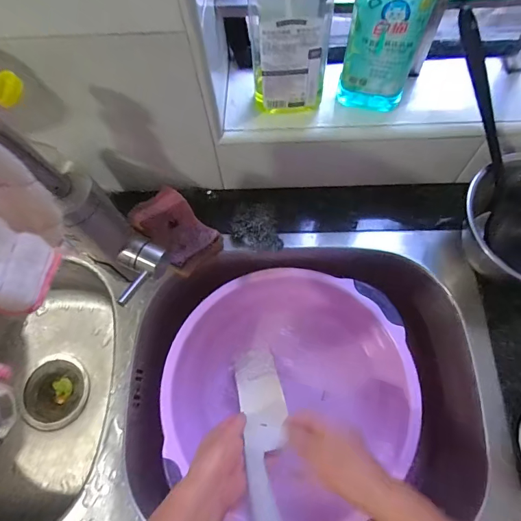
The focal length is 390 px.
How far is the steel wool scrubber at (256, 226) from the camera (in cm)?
53.7
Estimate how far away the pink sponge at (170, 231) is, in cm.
52.0
